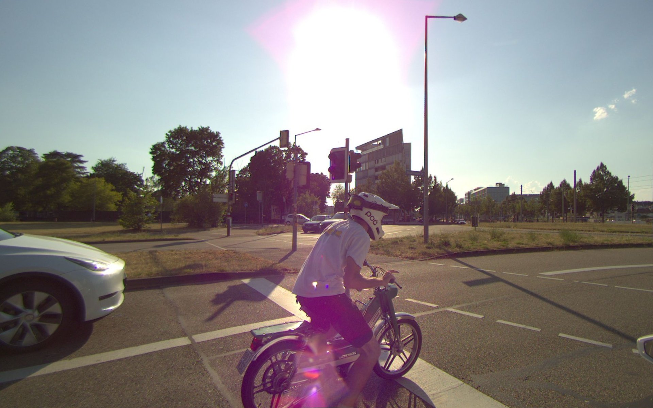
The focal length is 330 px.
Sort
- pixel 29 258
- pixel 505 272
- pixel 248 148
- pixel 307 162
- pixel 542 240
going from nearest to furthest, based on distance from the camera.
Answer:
pixel 29 258 → pixel 505 272 → pixel 307 162 → pixel 542 240 → pixel 248 148

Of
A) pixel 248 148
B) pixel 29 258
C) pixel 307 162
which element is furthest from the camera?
pixel 248 148

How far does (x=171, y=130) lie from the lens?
235 feet

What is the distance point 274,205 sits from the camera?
65941 mm

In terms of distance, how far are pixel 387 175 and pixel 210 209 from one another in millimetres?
47620

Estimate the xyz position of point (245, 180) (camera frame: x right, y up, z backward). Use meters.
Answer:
(-17.02, 5.04, -67.88)

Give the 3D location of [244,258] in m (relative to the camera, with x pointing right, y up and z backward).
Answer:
(-2.35, -1.38, -9.29)

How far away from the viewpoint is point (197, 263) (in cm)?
794

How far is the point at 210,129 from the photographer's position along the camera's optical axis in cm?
7361

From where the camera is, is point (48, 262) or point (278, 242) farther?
point (278, 242)

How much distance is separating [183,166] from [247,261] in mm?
66483

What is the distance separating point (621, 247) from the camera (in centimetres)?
1357

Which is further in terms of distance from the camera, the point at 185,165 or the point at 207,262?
the point at 185,165

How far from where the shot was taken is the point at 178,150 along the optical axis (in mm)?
66844

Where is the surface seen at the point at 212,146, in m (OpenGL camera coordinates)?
(-24.38, 12.15, -70.20)

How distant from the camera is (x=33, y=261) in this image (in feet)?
11.0

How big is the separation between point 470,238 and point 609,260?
185 inches

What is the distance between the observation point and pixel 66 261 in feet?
11.6

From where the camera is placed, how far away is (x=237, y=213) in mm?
64170

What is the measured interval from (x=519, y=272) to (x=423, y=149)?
748cm

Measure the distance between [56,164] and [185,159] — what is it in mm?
26540

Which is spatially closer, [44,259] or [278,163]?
[44,259]

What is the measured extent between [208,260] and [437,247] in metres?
7.44
